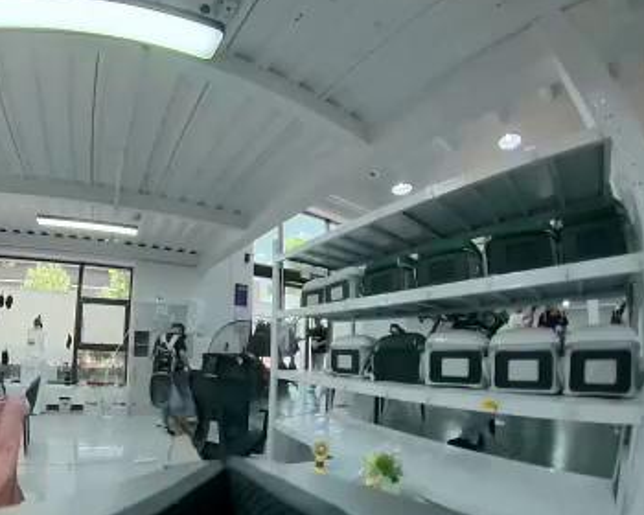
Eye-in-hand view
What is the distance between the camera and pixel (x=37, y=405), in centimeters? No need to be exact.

Looks like 220cm.

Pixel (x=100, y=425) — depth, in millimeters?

That's 2377mm.

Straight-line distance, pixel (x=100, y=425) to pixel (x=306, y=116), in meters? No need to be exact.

4.15m

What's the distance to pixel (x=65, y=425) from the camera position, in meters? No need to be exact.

2.09m.

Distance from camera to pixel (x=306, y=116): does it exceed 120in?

no

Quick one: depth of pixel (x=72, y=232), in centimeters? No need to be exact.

About 312cm from the camera.

